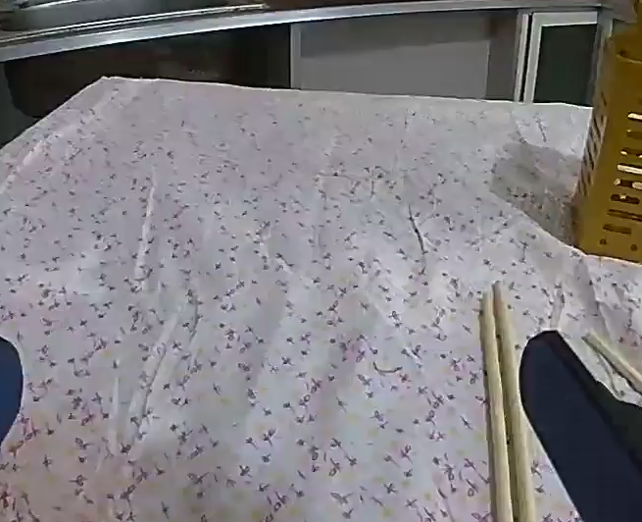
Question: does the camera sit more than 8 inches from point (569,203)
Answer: Yep.

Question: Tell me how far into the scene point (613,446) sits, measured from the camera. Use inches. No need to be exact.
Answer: 3 inches.

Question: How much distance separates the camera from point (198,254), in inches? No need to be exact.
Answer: 14 inches.

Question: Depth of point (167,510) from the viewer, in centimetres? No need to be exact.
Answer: 21 centimetres.

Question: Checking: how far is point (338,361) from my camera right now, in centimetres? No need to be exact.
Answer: 28 centimetres.

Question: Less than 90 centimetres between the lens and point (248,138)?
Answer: Yep.

